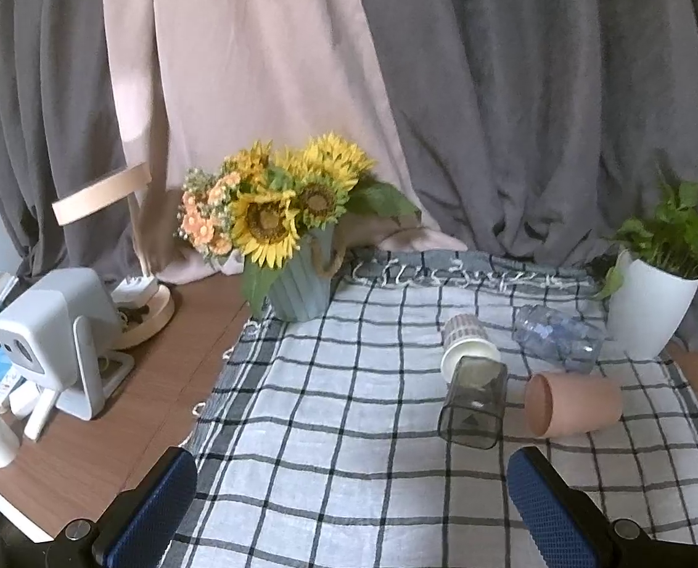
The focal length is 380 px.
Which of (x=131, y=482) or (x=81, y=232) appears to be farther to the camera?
(x=81, y=232)

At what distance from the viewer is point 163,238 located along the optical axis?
0.632 m

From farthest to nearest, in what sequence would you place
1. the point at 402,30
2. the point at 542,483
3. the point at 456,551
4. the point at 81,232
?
the point at 81,232, the point at 402,30, the point at 456,551, the point at 542,483

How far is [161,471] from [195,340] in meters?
0.497

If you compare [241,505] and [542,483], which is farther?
[241,505]

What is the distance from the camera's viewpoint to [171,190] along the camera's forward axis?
0.601 m

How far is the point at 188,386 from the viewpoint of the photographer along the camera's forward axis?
458mm

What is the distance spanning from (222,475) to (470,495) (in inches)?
9.65

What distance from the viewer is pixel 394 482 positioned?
31.7 centimetres

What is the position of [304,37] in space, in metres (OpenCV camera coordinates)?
(-0.060, -0.339, 0.439)

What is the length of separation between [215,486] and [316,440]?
0.386ft

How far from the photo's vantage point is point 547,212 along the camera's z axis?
0.535m

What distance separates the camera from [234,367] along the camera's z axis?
1.551ft

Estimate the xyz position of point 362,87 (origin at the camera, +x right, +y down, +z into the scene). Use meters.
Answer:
(0.018, -0.269, 0.470)

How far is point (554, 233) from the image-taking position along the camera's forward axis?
54.3 cm

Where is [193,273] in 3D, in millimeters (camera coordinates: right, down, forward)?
(-293, -25, 677)

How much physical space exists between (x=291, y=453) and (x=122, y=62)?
25.20 inches

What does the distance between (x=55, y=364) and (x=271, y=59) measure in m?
0.486

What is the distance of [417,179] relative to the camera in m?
0.522

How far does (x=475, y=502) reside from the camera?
0.283 meters

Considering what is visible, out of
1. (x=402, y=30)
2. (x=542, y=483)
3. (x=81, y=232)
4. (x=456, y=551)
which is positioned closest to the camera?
(x=542, y=483)

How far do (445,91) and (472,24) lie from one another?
0.378ft

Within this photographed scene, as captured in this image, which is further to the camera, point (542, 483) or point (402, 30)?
point (402, 30)
